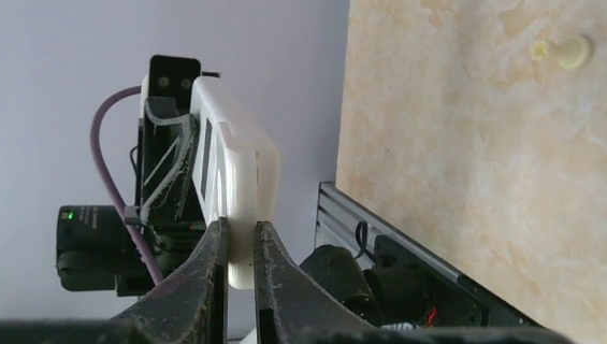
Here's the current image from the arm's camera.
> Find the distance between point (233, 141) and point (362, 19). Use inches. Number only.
22.1
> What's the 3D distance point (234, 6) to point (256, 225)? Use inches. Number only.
24.3
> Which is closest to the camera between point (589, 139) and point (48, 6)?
point (589, 139)
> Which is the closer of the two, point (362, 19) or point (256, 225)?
point (256, 225)
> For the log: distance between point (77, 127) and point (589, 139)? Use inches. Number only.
24.2
